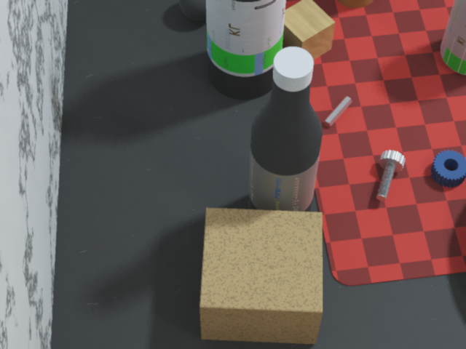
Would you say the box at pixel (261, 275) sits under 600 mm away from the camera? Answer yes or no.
No.
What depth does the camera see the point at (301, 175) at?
815 mm.
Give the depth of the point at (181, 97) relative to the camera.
993 mm.
